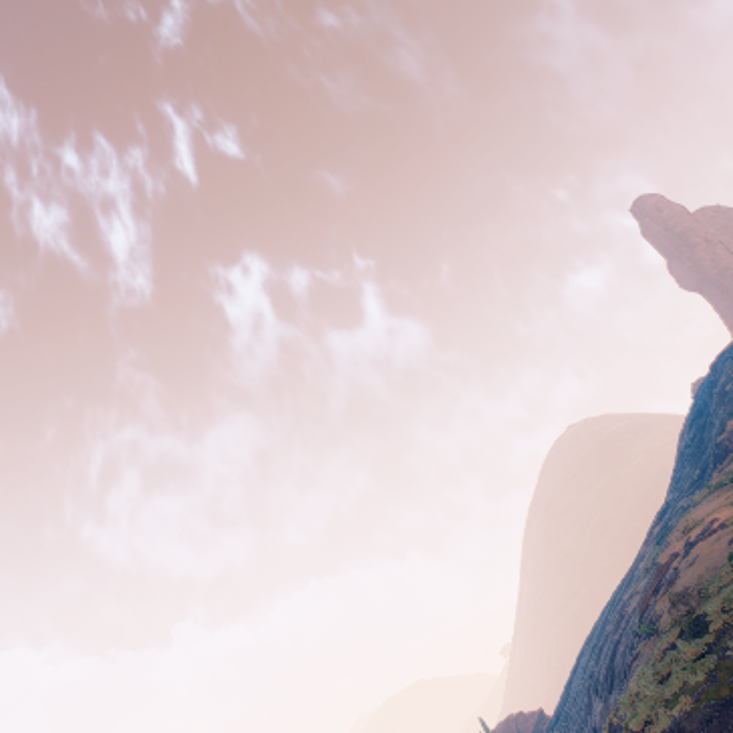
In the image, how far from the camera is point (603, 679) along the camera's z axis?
37.1 metres

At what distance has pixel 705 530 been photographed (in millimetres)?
28811

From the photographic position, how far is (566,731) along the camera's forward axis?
48067mm

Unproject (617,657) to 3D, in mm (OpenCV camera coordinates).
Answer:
(12125, 14230, 35731)

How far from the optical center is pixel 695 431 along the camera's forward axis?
6120 centimetres

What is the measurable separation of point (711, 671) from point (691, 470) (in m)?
45.6

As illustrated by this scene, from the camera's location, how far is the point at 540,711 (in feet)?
240

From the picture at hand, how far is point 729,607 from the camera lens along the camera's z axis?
1769cm

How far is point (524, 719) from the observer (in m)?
72.2

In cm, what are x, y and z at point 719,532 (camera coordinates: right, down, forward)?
(1341, 616, 2772)

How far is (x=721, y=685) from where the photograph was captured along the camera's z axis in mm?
15185

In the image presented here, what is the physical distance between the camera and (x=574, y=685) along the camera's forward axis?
2167 inches

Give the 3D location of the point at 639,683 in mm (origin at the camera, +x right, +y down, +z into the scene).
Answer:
(6899, 8104, 18777)
